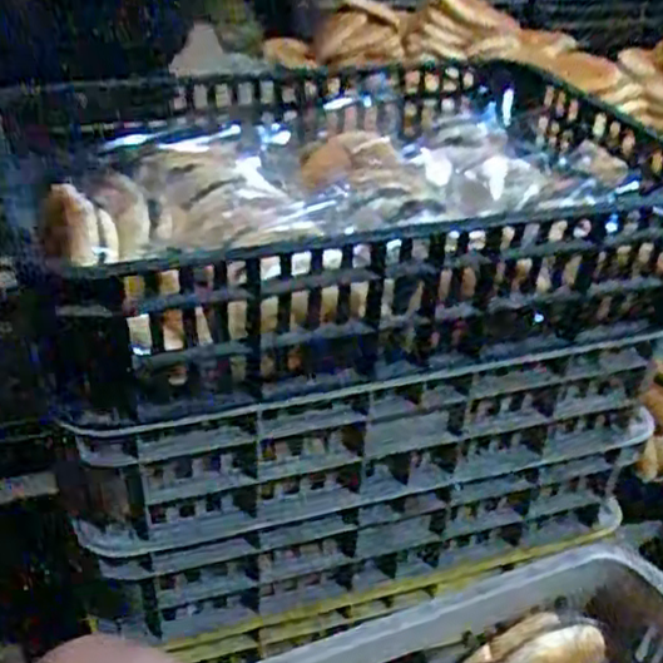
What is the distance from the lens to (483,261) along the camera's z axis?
28.57 inches

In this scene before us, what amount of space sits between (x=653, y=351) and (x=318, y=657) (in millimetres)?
440

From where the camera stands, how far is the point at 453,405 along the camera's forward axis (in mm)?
793

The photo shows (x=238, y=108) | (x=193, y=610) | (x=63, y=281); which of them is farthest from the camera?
(x=238, y=108)

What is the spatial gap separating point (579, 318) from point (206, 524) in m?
0.377

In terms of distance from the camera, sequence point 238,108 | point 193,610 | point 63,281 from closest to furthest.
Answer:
point 63,281, point 193,610, point 238,108

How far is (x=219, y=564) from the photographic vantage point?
80.2 centimetres

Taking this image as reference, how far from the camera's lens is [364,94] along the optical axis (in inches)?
38.51

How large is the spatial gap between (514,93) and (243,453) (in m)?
0.543

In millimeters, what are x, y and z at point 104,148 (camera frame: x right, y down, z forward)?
(-237, -185, 974)

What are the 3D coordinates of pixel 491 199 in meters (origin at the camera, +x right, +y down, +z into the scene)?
(0.155, -0.122, 0.890)

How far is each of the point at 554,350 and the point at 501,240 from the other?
140 mm

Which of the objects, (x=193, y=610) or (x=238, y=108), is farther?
(x=238, y=108)

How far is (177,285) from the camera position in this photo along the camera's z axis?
2.096ft

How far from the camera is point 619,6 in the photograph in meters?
2.647

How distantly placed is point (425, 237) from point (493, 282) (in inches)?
3.09

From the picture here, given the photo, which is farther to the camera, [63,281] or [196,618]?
[196,618]

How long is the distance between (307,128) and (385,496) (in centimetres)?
39.9

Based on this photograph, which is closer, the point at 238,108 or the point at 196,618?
the point at 196,618

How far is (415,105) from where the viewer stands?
3.468 ft

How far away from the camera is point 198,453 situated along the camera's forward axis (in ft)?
2.383

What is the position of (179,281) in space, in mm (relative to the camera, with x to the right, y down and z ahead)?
(-106, -32, 637)

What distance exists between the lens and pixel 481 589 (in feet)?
2.318
